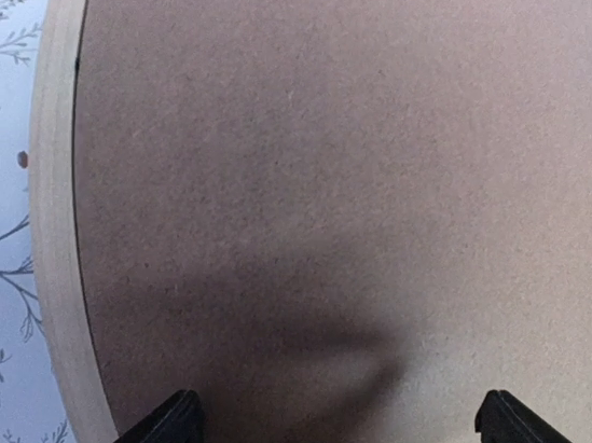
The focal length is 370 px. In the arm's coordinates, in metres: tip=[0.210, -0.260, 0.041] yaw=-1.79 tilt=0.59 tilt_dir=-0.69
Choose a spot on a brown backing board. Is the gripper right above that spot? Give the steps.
Brown backing board: at (383, 249)
Spot straight below the gripper: (323, 390)
Gap right in the picture ≈ 0.021 m
Gap up in the picture ≈ 0.047 m
Picture right, in the arm's axes = (cos(yaw), sin(yaw)) = (cos(-1.79), sin(-1.79)) = (-0.217, -0.976)
Picture up, in the arm's axes = (-sin(yaw), cos(yaw)) = (0.976, -0.217)
Move = gap right × picture right + gap up × picture up = 0.021 × (-0.217, -0.976) + 0.047 × (0.976, -0.217) = (0.041, -0.031) m
New position = tip + move = (0.210, -0.260) + (0.041, -0.031) = (0.251, -0.291) m
Length of the move = √(0.041² + (-0.031)²) = 0.051 m
Lined up (within 0.02 m)? 0.051 ≥ 0.02, so no
